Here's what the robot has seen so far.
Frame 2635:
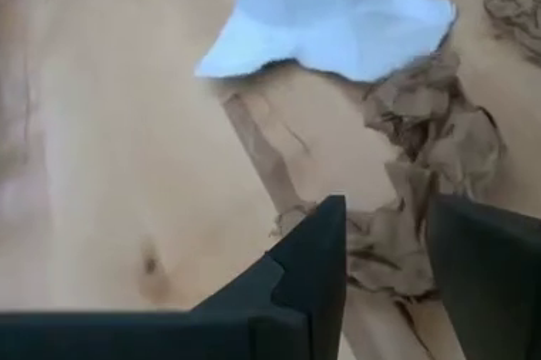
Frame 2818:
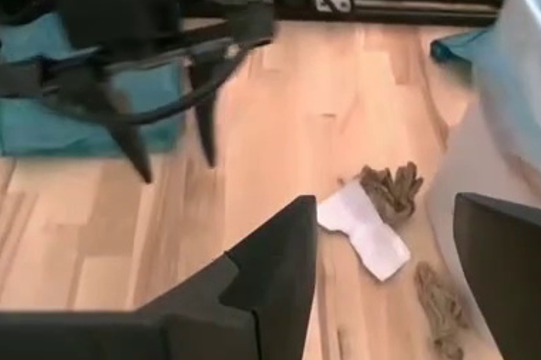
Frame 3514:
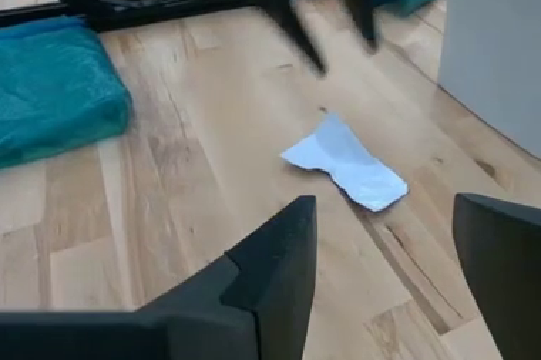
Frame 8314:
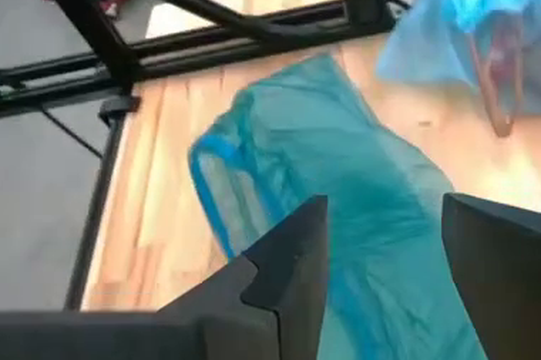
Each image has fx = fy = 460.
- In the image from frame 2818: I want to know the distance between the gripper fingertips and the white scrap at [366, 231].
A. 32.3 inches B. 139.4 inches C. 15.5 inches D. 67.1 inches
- C
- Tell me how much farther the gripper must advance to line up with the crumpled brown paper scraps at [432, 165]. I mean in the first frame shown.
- 0.6 inches
